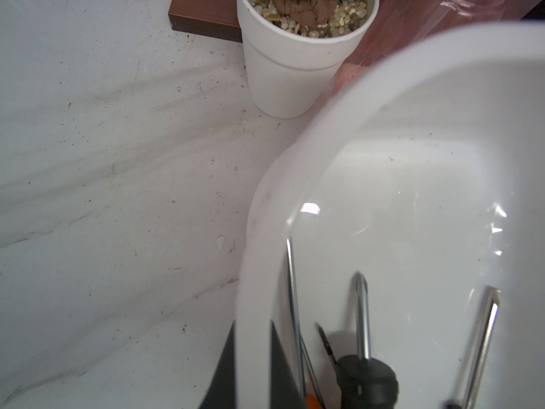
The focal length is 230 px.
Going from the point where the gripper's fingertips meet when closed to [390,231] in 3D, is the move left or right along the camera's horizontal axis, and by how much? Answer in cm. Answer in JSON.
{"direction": "right", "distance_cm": 6.6}

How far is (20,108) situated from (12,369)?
0.198 meters

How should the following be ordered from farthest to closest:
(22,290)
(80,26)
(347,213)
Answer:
1. (80,26)
2. (22,290)
3. (347,213)

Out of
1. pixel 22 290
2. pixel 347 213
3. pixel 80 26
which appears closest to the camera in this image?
pixel 347 213

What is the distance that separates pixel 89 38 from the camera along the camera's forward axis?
0.220m

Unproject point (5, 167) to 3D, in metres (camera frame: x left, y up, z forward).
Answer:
(0.223, 0.029, 0.175)

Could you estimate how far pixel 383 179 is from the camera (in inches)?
4.55

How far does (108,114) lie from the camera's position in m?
0.200

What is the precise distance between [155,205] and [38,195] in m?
0.094

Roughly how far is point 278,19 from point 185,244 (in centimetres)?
16.5

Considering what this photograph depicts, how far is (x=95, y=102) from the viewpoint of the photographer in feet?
0.663

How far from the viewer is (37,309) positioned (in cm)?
15.3

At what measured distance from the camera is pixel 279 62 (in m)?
0.154

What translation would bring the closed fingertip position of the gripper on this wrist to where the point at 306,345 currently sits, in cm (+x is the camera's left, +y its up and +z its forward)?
(-2.4, -2.0, 2.6)

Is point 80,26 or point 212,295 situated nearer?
point 212,295

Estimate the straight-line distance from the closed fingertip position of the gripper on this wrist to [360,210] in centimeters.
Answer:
7.1

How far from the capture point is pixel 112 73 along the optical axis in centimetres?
21.2

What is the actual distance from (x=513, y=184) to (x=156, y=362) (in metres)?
0.231

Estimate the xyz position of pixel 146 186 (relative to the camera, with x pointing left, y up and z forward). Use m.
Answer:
(0.107, 0.014, 0.188)

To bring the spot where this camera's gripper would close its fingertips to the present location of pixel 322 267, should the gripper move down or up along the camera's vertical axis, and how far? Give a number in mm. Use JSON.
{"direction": "up", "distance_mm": 19}

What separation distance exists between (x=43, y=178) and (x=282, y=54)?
0.693 feet

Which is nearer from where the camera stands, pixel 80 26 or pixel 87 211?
pixel 87 211

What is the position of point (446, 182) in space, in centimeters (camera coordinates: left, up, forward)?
(-8.5, 1.0, 11.9)

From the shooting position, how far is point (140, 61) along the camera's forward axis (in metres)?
0.220

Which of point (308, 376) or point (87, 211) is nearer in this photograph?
point (308, 376)

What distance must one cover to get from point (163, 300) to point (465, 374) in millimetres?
192

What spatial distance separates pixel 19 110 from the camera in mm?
190
